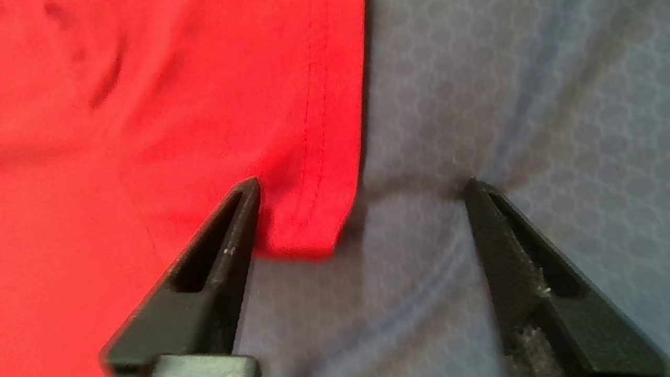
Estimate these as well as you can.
Compared with the spot at pixel 641,273, is the spot at pixel 190,95 closer to the camera? Yes or no?
Answer:
No.
What distance separates the spot at pixel 215,153 from the camera? Round it. Tell me briefly.
Answer:
The camera is 12 cm from the spot at pixel 215,153.
Tell me if the spot at pixel 80,172 is farther away than the spot at pixel 312,344. Yes or no?
Answer:
Yes.
Distance between the spot at pixel 430,287 and the spot at pixel 310,186 please
Round it. Tell me briefly.
Answer:
roughly 5 cm
